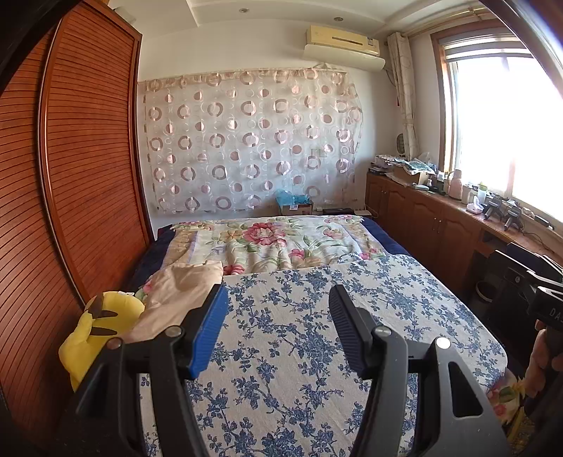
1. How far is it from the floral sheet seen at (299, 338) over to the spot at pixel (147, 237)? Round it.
Just about 1.2 metres.
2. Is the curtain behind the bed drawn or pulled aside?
It is drawn across.
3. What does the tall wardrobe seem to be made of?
It seems to be made of wood.
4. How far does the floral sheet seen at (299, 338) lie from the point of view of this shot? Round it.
Around 0.3 metres.
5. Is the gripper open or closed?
The gripper is open.
